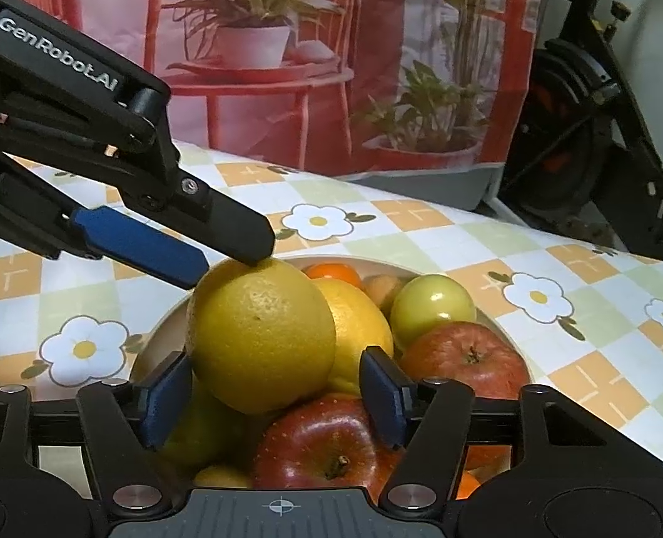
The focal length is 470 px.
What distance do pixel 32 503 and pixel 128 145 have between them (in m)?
0.09

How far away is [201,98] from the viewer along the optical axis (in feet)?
2.71

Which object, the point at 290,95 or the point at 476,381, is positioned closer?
the point at 476,381

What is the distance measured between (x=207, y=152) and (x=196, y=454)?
0.37m

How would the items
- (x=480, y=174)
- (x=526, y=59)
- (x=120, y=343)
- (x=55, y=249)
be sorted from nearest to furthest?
(x=55, y=249) < (x=120, y=343) < (x=526, y=59) < (x=480, y=174)

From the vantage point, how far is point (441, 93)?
3.348ft

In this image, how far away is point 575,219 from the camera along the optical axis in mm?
1242

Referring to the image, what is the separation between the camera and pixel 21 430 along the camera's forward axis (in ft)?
0.21

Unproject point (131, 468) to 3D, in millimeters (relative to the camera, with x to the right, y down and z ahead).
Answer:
(-29, 31, 61)

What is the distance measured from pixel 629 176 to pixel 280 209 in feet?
3.23

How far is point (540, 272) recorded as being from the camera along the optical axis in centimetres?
34.2

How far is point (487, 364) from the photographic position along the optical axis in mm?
181

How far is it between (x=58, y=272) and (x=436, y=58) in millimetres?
932

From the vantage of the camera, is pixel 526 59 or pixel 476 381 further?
pixel 526 59

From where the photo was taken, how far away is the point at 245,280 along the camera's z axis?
0.14m

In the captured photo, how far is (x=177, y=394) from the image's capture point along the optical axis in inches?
4.27

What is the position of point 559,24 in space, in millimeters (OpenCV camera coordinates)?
(651, -655, 1050)

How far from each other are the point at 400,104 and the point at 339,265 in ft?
2.75

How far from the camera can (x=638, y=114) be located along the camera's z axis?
2.920ft

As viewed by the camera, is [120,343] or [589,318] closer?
[120,343]

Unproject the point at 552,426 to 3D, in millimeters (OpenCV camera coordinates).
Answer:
(44, 31, 81)

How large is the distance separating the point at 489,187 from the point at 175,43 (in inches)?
36.38

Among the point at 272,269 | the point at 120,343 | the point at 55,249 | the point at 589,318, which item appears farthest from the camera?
the point at 589,318
